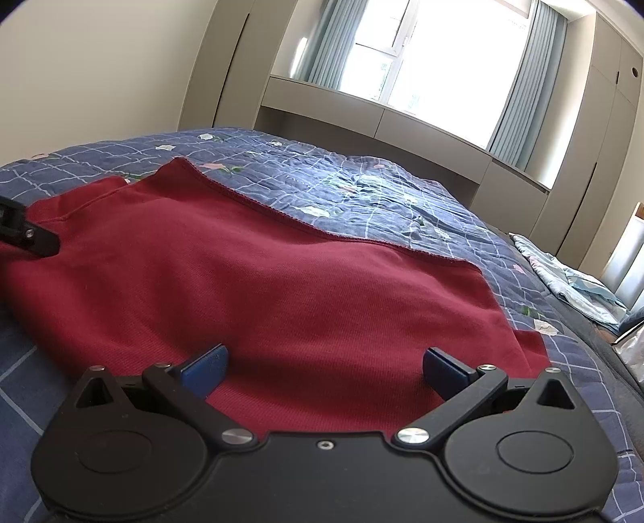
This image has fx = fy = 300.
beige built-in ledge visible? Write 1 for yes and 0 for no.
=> 1
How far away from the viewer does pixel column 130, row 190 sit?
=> It's about 24.7 cm away.
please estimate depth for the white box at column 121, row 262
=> I don't see the white box anywhere in the frame.
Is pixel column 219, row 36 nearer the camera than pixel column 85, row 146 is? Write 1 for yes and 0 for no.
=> 0
